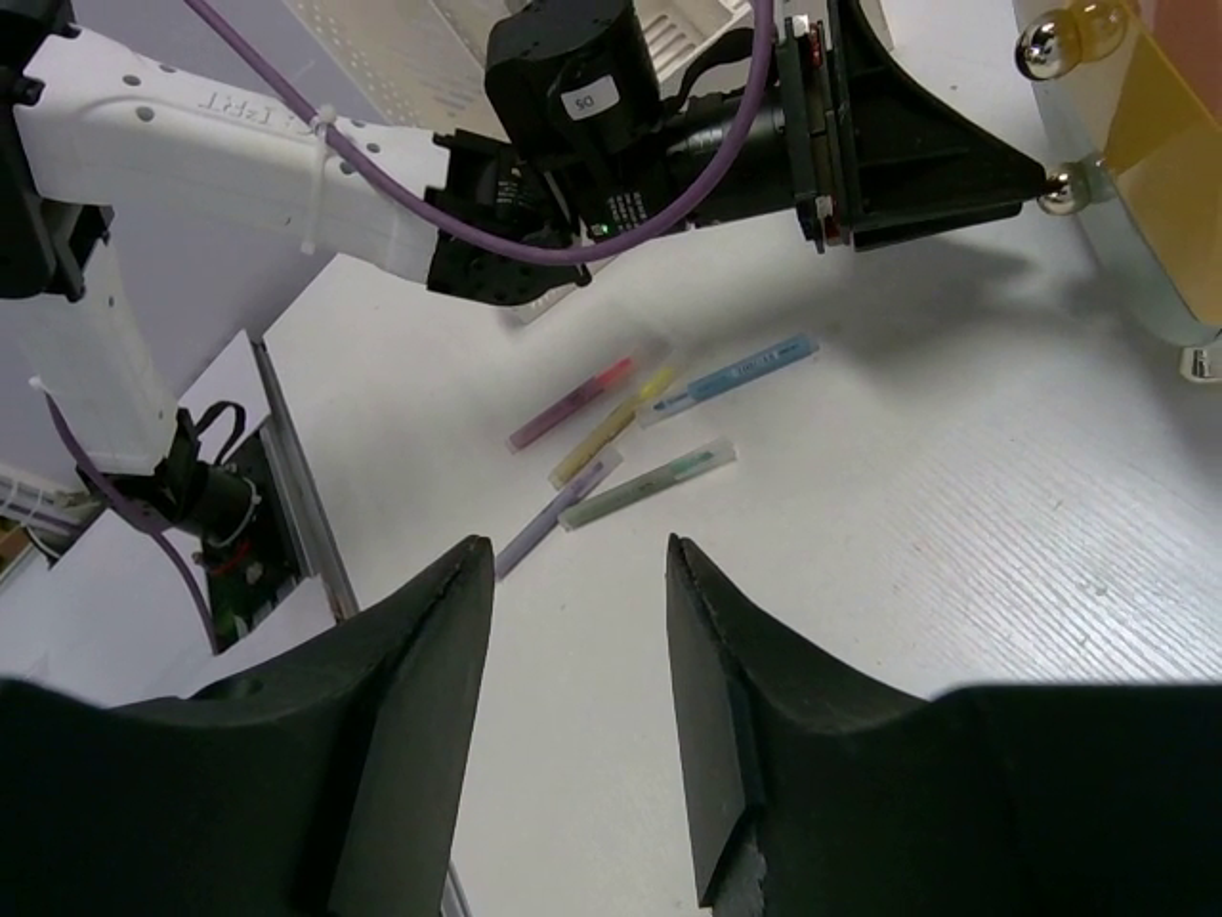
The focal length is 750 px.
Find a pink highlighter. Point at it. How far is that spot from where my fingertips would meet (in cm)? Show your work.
Where the fingertips would meet: pixel (579, 553), depth ≈ 14.9 cm
Pink highlighter: pixel (617, 373), depth ≈ 50.9 cm
Forward = object depth − fingertip depth = 50.9 − 14.9 = 36.0 cm
Right of the fingertips ≈ 1.0 cm
Down from the fingertips ≈ -8.2 cm
Distance = √(forward² + right² + down²) = √(36.0² + 1.0² + (-8.2)²) = 36.9 cm
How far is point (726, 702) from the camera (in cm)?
7.8
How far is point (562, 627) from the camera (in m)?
0.45
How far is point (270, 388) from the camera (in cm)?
78.3
